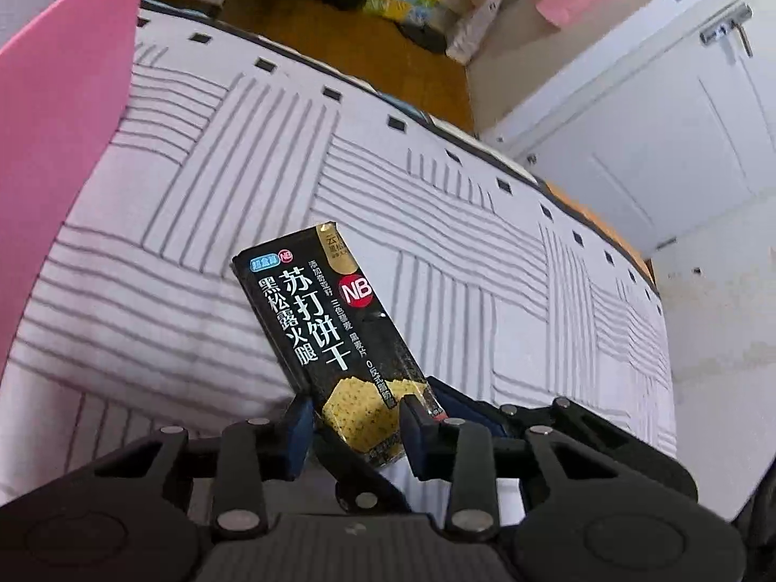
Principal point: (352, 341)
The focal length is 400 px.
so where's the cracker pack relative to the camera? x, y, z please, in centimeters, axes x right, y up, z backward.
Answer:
-0.6, -1.7, -17.3
